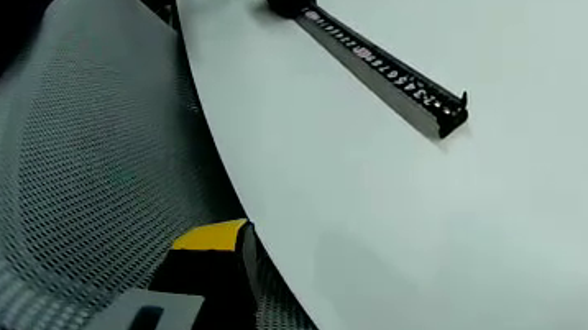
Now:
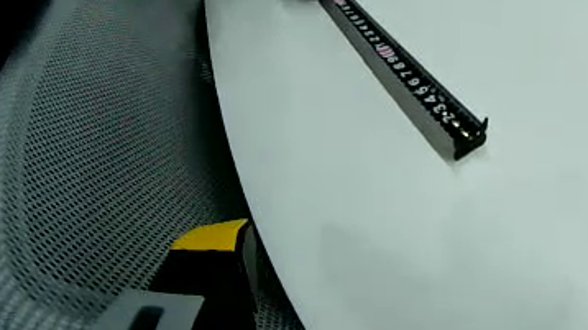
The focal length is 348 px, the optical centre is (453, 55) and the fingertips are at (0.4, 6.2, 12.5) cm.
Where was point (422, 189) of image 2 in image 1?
[411, 169]
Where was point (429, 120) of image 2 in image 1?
[412, 105]
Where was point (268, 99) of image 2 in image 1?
[254, 109]
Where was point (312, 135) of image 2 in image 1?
[300, 135]
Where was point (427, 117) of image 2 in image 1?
[410, 103]
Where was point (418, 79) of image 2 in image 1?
[396, 72]
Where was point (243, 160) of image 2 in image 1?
[235, 165]
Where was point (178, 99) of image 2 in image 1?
[166, 118]
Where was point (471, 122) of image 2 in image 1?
[451, 100]
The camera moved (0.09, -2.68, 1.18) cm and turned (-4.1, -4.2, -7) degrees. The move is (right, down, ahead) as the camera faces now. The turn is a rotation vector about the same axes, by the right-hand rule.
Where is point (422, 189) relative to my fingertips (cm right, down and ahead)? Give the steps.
Same point in image 1: (411, 169)
Lens distortion: small
Corrected for the turn = (411, 169) rotated by (4.1, 4.2, 7) degrees = (426, 137)
Disparity in y = 137 - 189 = -52 px
Pixels from centre = 137 - 55 = 82 px
Depth = (focal length * move down - pixels from centre * move ahead) / disparity = (348 * (-2.68) - 82 * 1.18) / (-52) = (-932.64 - 96.76) / (-52) = -1029.4 / (-52) = 19.8 cm
Right of the camera ~ -1.9 cm
Down from the camera ~ 8.1 cm
From the fingertips = (right, down, depth) - fingertips = (-1.9, 8.1, 19.8) - (0.4, 6.2, 12.5) = (-2.3, 1.9, 7.3) cm
Would the fingertips close on that exact spot? no
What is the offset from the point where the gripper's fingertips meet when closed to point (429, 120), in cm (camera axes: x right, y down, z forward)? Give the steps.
Same point in image 1: (412, 105)
Lens distortion: small
Corrected for the turn = (412, 105) rotated by (4.1, 4.2, 7) degrees = (434, 76)
Disparity in y = 76 - 120 = -44 px
Pixels from centre = 76 - 55 = 21 px
Depth = (focal length * move down - pixels from centre * move ahead) / disparity = (348 * (-2.68) - 21 * 1.18) / (-44) = (-932.64 - 24.78) / (-44) = -957.42 / (-44) = 21.8 cm
Right of the camera = (x - centre x) * depth / focal length = (429 - 453) * 21.8 / 348 = -1.5 cm
Down from the camera = (y - centre y) * depth / focal length = (120 - 55) * 21.8 / 348 = 4.1 cm
From the fingertips = (right, down, depth) - fingertips = (-1.5, 4.1, 21.8) - (0.4, 6.2, 12.5) = (-1.9, -2.1, 9.3) cm
Would the fingertips close on that exact spot? no
